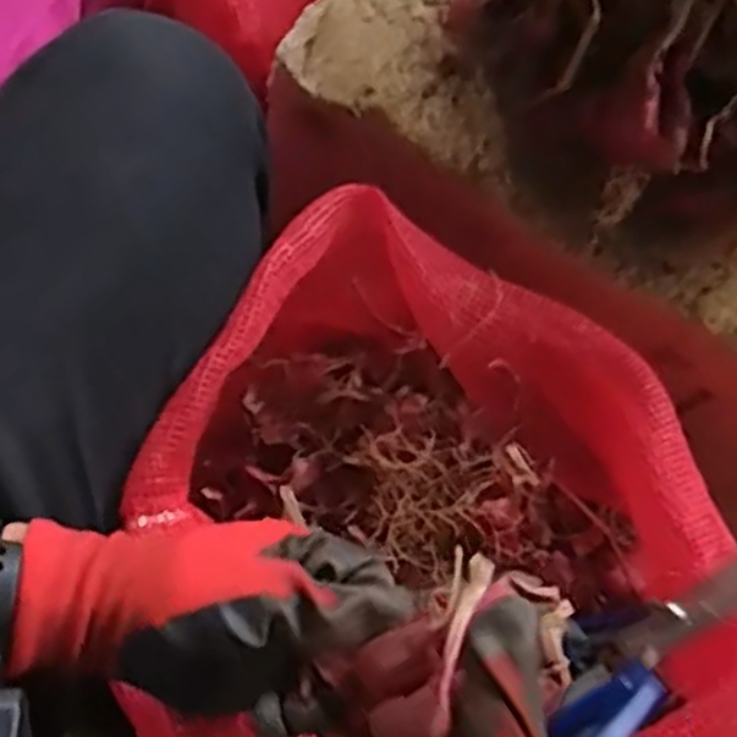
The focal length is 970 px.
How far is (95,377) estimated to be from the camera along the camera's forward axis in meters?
0.414

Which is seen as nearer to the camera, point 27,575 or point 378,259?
point 27,575

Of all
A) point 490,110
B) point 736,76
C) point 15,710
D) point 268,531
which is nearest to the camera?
point 15,710

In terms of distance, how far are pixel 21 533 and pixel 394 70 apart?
361mm

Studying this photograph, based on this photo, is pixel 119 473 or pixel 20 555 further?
pixel 119 473

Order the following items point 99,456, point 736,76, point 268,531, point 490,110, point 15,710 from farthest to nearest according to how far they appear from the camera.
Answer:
1. point 490,110
2. point 736,76
3. point 99,456
4. point 268,531
5. point 15,710

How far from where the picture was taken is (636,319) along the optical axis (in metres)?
0.565

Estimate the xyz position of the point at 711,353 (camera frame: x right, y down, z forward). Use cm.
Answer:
(19.1, -0.8, 55.4)

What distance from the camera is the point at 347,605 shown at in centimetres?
34.4

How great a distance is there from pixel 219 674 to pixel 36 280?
0.566 feet

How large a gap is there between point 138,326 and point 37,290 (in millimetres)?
54

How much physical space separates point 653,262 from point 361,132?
0.184 metres

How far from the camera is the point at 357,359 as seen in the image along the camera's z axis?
1.859 feet

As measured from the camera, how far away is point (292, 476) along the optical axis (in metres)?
0.548

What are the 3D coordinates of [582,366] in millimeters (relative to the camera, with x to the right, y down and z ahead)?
(111, -1, 512)

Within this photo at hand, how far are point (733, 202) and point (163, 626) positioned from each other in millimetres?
366

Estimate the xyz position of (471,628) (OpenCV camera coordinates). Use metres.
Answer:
(0.034, 0.087, 0.324)

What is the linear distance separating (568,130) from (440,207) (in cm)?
8.7

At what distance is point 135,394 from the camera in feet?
1.407

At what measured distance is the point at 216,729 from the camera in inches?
20.79

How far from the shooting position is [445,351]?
519mm

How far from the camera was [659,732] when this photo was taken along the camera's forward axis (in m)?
0.423
